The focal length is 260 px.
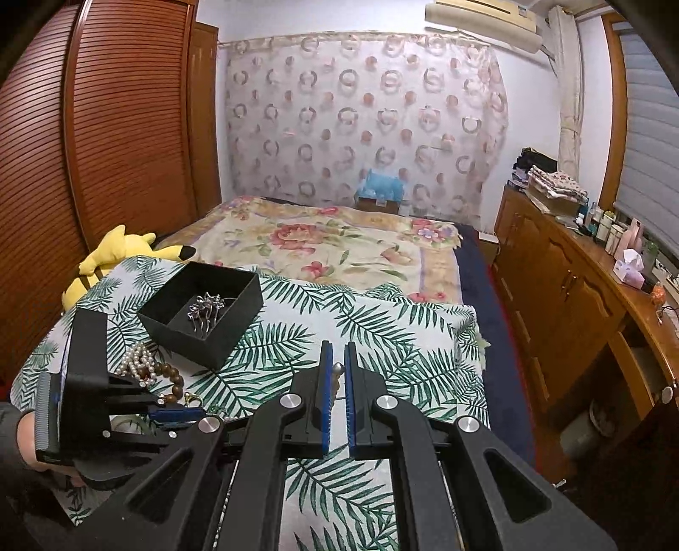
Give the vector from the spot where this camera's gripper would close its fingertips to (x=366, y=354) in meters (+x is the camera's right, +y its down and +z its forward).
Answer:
(0.033, 0.045, 0.178)

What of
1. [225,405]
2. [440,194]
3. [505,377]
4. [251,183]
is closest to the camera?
[225,405]

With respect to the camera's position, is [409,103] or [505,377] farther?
[409,103]

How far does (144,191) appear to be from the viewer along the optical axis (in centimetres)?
93.5

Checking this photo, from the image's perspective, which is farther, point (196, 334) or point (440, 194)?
point (440, 194)

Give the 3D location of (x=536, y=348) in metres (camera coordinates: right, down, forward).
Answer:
(1.062, 0.335, 1.079)

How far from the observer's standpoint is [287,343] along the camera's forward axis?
316 mm

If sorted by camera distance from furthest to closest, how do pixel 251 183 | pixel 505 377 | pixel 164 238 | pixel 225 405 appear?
pixel 251 183, pixel 164 238, pixel 505 377, pixel 225 405

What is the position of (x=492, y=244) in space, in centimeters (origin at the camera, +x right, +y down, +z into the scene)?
(122.7, -33.0, 180.1)

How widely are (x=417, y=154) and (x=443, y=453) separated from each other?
6.813 feet

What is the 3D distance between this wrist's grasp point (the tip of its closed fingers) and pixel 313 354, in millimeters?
185

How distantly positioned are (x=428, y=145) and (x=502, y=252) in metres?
0.997

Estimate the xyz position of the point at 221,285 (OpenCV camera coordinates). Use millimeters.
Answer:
(-172, -2, 359)

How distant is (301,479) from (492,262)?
7.091 feet

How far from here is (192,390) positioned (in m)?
0.249

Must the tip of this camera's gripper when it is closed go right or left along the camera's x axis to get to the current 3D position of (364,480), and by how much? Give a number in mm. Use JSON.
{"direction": "right", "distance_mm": 23}

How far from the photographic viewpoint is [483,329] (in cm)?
73.6

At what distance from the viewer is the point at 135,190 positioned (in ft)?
2.873

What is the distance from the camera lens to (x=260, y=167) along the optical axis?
2.078m

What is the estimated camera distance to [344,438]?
0.222 metres

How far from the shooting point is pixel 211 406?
9.35 inches

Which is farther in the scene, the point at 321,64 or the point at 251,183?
the point at 251,183

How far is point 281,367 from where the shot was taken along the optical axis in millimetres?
288

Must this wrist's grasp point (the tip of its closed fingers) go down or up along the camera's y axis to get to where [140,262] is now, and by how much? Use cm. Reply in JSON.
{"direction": "up", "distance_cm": 8.9}

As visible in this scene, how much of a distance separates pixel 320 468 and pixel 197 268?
32.1 centimetres

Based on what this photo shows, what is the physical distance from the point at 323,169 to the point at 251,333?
1948 mm

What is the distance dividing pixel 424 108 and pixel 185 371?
2069 millimetres
